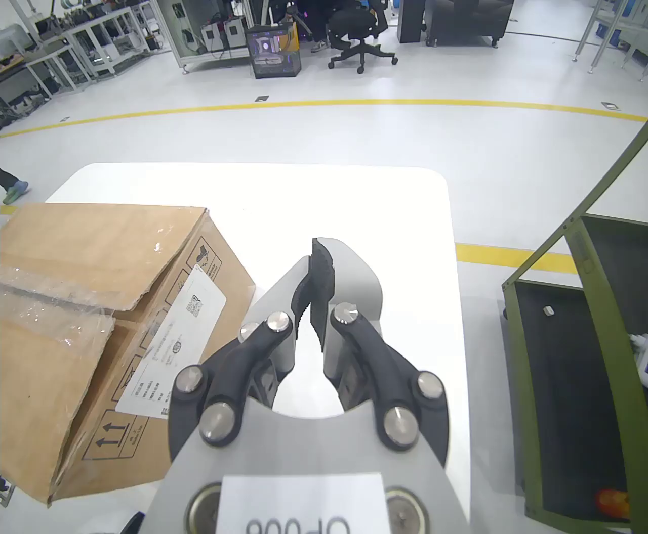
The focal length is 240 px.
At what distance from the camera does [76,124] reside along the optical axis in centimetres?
222.6

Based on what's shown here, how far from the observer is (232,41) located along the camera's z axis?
2639 millimetres

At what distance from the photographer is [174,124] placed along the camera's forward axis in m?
1.993

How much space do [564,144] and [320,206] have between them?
2083 mm

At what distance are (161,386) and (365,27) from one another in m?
3.031

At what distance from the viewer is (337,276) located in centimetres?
10.1

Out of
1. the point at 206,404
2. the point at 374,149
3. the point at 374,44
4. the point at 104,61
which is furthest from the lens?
the point at 104,61

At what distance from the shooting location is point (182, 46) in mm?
2716

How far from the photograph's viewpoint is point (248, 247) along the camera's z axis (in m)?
0.417

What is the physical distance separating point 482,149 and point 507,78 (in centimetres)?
132.6

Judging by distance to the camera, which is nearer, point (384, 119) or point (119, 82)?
point (384, 119)

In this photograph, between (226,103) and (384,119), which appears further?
(226,103)

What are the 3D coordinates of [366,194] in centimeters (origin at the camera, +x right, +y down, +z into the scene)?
(9.4, -11.6, 46.4)

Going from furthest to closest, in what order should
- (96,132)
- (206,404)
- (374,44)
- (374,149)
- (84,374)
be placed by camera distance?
(374,44)
(96,132)
(374,149)
(84,374)
(206,404)

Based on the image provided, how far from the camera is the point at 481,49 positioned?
2.535 meters

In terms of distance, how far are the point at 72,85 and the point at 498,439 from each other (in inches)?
204.79

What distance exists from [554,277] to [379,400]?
1.360 metres

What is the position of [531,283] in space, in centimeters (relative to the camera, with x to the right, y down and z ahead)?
(77.3, 10.5, 82.7)

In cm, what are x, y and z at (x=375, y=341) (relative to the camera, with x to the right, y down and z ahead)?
(1.9, 2.8, 7.8)

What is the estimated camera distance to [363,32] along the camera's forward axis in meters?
2.209

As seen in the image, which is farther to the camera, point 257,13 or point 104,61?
point 104,61

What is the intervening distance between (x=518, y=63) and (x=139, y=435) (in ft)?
12.302

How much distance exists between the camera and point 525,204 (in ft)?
4.032
